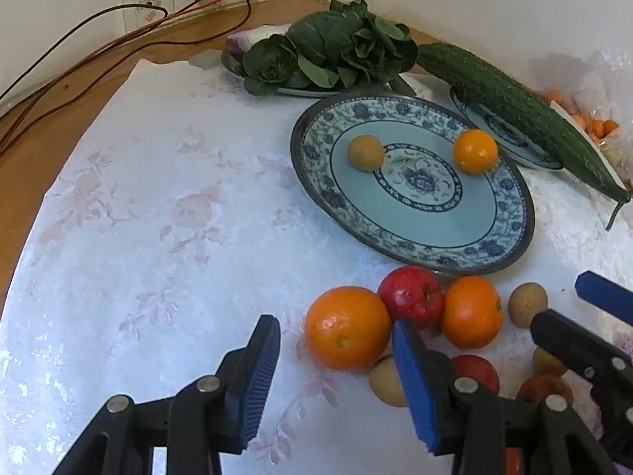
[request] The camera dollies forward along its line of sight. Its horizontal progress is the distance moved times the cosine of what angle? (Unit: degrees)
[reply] 54 deg.
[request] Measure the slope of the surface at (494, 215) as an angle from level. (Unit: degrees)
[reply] 10 deg.
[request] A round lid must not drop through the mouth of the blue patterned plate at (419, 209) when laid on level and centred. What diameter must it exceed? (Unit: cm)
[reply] 16 centimetres.
